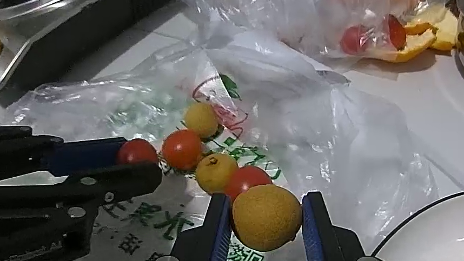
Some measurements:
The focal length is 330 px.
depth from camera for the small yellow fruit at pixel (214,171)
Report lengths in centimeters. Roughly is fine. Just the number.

20

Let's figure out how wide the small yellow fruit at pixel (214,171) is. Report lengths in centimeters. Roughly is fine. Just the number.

2

